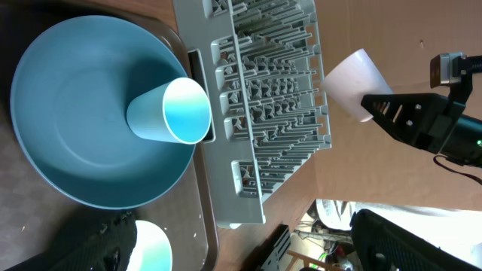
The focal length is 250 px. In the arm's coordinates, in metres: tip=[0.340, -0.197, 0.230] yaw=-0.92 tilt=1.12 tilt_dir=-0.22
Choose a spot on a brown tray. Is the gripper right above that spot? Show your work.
Brown tray: pixel (38, 209)
Going straight down, the gripper lands at: (20, 192)
Offset right in the image ≈ 0.014 m
Offset up in the image ≈ -0.017 m
Image right, in the arm's axes = (cos(yaw), sin(yaw)) = (cos(-0.92), sin(-0.92)) = (0.606, -0.796)
Image up, in the arm's axes = (-sin(yaw), cos(yaw)) = (0.796, 0.606)
Move = offset right × image right + offset up × image up = 0.014 × (0.606, -0.796) + (-0.017) × (0.796, 0.606) = (-0.005, -0.021) m
Goal = tip + move = (0.340, -0.197) + (-0.005, -0.021) = (0.335, -0.218) m
Distance to move = √((-0.005)² + (-0.021)²) = 0.022 m
Lined up (within 0.02 m)? 0.022 ≥ 0.02, so no
